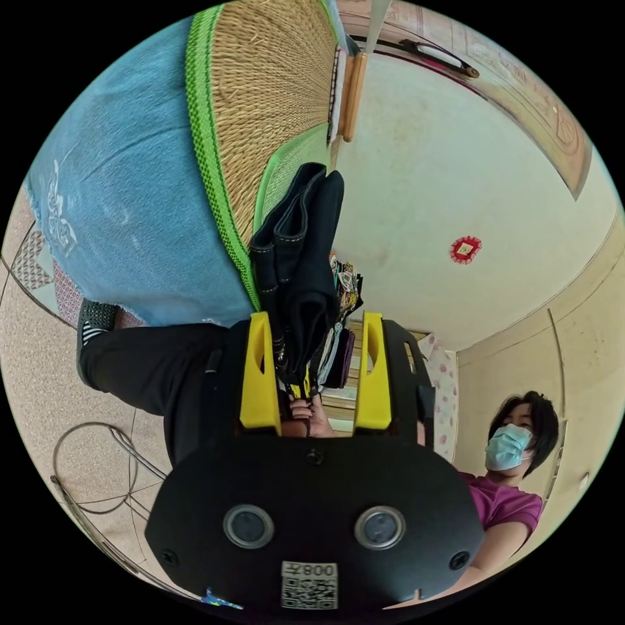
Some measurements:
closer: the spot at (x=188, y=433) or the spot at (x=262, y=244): The spot at (x=262, y=244)
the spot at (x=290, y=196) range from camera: 244 millimetres
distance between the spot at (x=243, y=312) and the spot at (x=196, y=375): 134 millimetres
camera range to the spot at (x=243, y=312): 245 millimetres
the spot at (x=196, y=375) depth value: 249 millimetres
